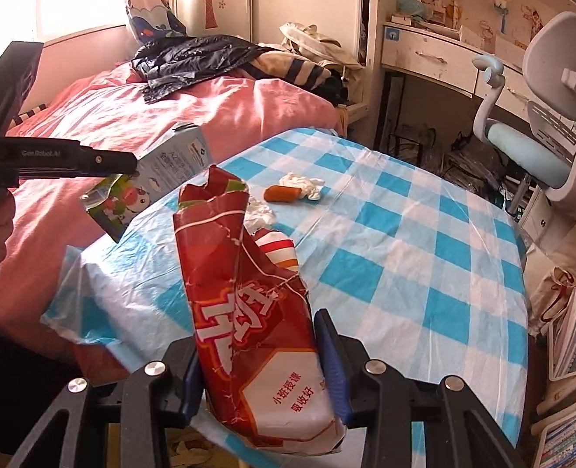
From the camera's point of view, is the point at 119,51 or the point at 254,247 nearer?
the point at 254,247

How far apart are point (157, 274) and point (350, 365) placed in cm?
21.9

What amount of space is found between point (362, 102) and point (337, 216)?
87.9 centimetres

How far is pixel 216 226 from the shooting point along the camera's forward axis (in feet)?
0.30

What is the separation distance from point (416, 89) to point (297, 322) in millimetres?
1672

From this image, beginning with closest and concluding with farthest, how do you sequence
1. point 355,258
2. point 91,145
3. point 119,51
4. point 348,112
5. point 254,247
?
1. point 254,247
2. point 355,258
3. point 91,145
4. point 348,112
5. point 119,51

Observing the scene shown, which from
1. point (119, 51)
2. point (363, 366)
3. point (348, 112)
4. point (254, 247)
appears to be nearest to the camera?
point (363, 366)

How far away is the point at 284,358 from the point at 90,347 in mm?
280

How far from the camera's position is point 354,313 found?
227 mm

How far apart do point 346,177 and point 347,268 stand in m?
0.19

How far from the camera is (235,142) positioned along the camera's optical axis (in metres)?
0.47

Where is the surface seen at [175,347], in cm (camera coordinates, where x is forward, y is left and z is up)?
(8.6, 4.1, -4.1)

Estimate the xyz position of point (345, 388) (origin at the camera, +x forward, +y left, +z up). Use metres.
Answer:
(0.069, -0.018, -0.045)

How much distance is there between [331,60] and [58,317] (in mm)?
1070

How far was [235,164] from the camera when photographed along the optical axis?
42.0 cm

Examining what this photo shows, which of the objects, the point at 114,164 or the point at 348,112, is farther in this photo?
the point at 348,112

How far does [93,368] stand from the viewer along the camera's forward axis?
269 mm

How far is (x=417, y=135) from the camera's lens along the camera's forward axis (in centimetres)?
132.0

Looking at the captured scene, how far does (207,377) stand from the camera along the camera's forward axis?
79mm

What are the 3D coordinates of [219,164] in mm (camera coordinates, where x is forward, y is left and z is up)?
(424, 110, 116)

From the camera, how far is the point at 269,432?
0.238 ft

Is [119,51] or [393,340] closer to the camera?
[393,340]

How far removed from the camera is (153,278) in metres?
0.23
